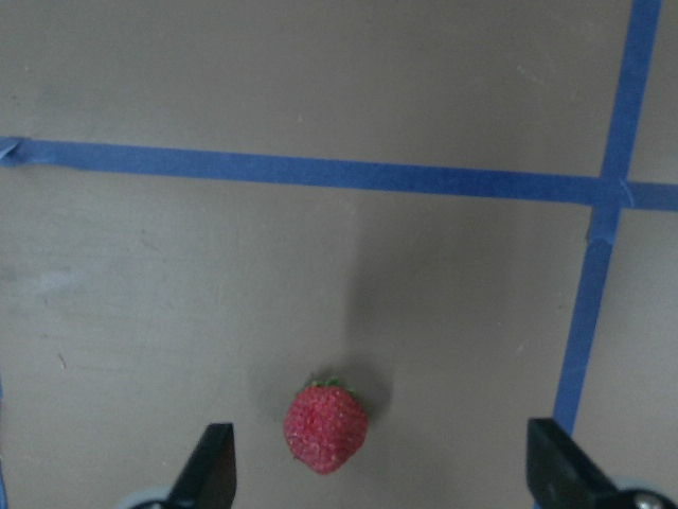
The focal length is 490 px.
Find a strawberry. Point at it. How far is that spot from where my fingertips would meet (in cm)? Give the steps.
Where the fingertips would meet: at (377, 433), depth: about 16.0 cm
Strawberry: at (325, 421), depth: about 17.6 cm
Ahead = object depth - fingertip depth = 17.6 - 16.0 = 1.6 cm
Right of the fingertips: about -1.7 cm
Down from the fingertips: about 0.1 cm
Straight-line distance = sqrt(ahead^2 + right^2 + down^2) = sqrt(1.6^2 + (-1.7)^2 + 0.1^2) = 2.3 cm
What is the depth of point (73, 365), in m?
0.199
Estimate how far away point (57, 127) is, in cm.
17.6
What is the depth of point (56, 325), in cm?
19.5
